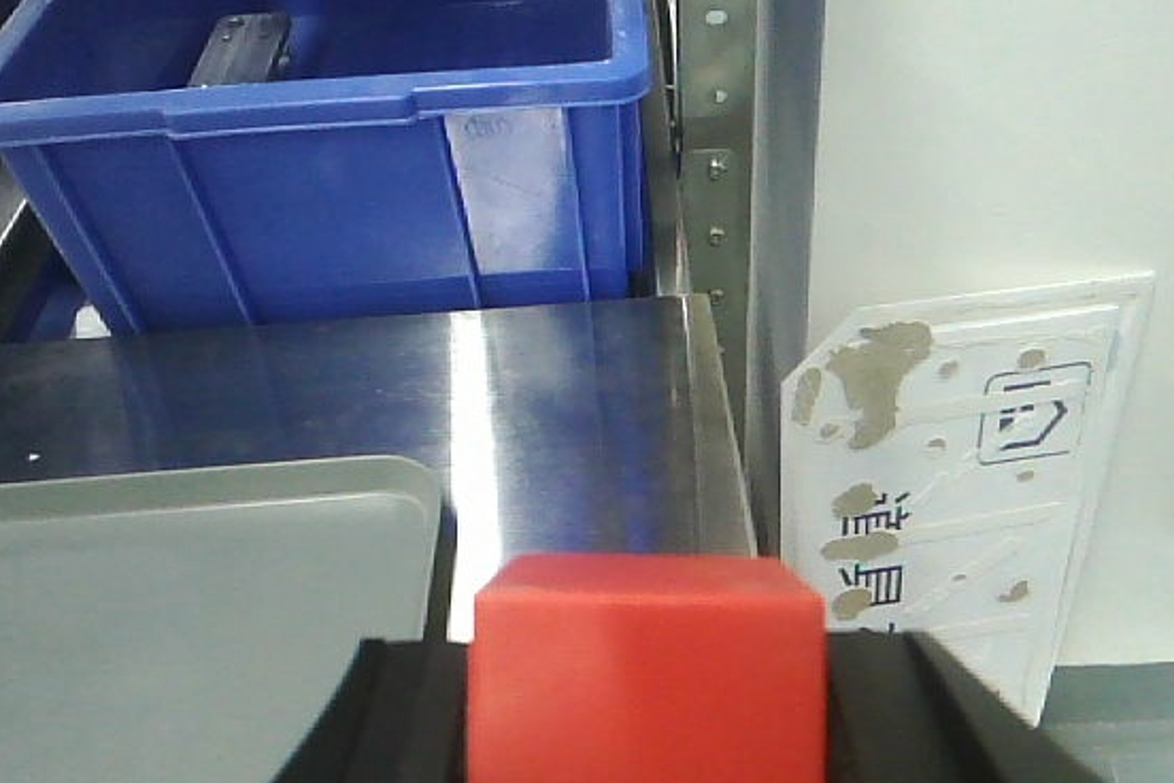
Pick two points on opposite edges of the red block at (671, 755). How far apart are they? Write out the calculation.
Physical size ≈ 3.3 cm
Edge pixels: (465, 753), (825, 757)
Apparent size = √((825 − 465)² + (757 − 753)²) = 360 px
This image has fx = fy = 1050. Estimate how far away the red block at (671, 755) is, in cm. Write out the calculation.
Distance = focal length × physical size ÷ apparent size = 1050 × 3.3 ÷ 360 = 9.6 cm
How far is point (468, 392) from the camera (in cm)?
55.0
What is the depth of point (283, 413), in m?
0.554
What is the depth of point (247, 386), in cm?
57.3
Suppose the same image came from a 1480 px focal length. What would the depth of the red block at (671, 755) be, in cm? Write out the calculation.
Distance = focal length × physical size ÷ apparent size = 1480 × 3.3 ÷ 360 = 13.6 cm
